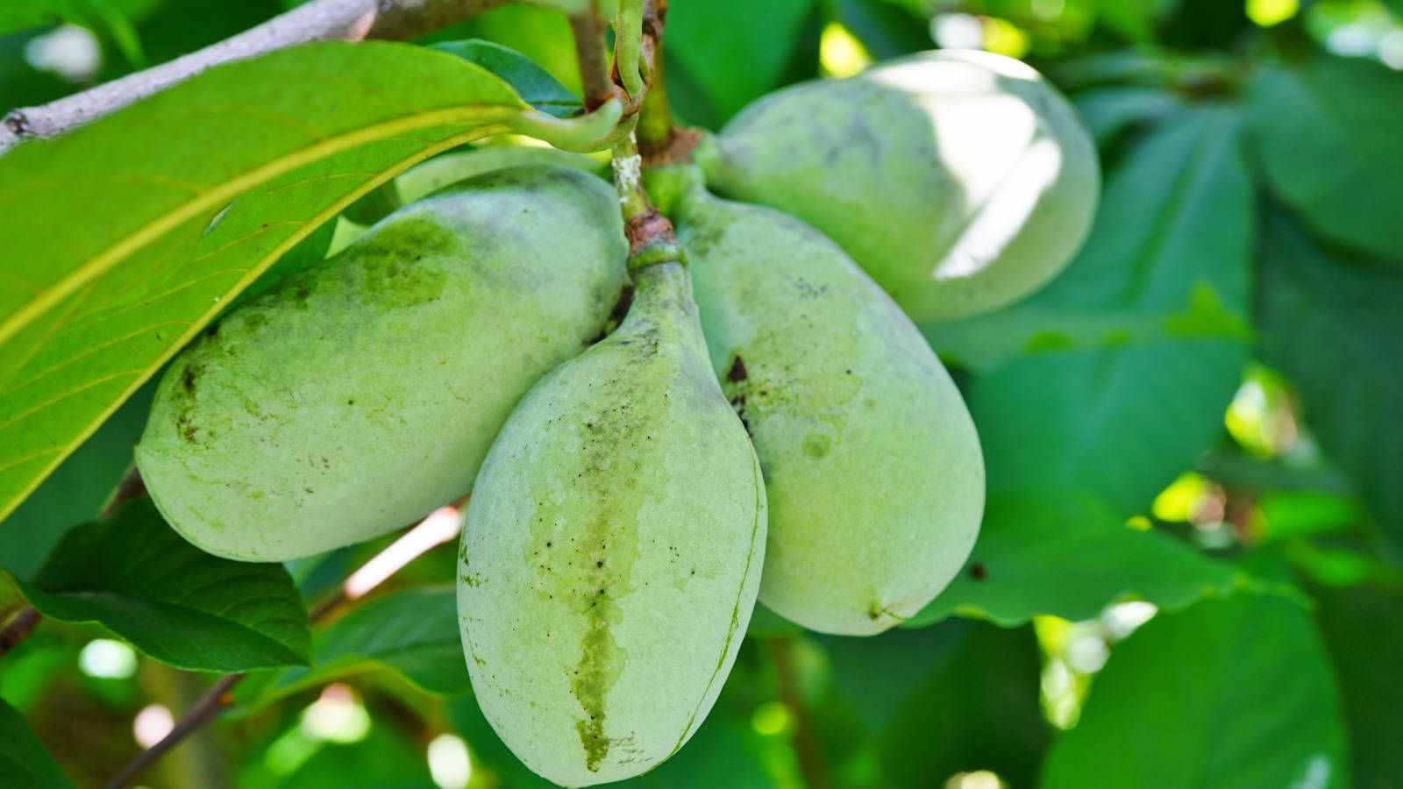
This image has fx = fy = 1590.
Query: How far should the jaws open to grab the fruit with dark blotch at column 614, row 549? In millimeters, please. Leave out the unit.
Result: 49
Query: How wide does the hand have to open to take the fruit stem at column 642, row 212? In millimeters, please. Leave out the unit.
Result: 6
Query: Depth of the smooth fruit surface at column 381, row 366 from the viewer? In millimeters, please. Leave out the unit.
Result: 279
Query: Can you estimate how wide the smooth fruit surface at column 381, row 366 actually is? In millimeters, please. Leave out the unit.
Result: 48
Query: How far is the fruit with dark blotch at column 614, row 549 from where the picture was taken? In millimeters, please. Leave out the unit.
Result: 260
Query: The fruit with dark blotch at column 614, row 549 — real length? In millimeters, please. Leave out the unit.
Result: 89
